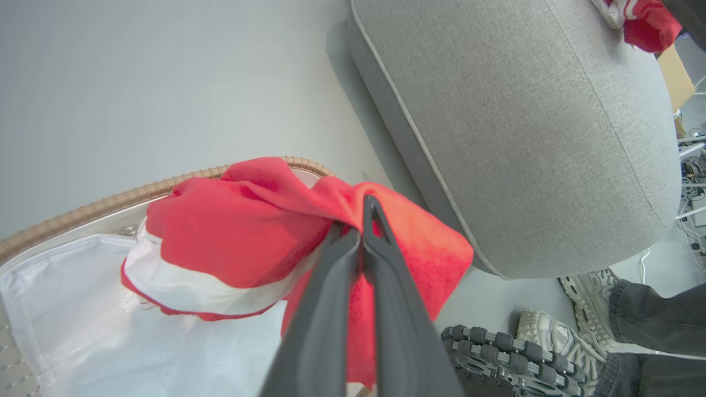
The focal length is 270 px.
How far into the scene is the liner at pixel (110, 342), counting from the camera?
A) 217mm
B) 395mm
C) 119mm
A

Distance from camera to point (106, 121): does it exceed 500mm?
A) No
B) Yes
A

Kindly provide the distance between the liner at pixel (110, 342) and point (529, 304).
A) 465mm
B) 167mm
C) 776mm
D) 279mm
C

